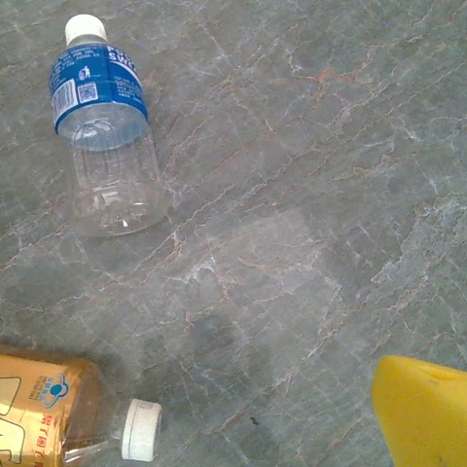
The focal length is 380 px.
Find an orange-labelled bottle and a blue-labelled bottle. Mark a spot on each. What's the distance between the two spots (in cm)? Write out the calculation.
Orange-labelled bottle: at (33, 404), depth ≈ 19.3 cm
Blue-labelled bottle: at (106, 146), depth ≈ 23.1 cm
Offset across the image ≈ 14.3 cm
Depth offset = 23.1 - 19.3 = 3.8 cm
Distance = √(offset across the image² + depth offset²) = √(14.3² + 3.8²) = 14.8 cm
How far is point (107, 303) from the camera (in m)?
0.267
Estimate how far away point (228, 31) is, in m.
0.319
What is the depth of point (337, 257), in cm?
26.4
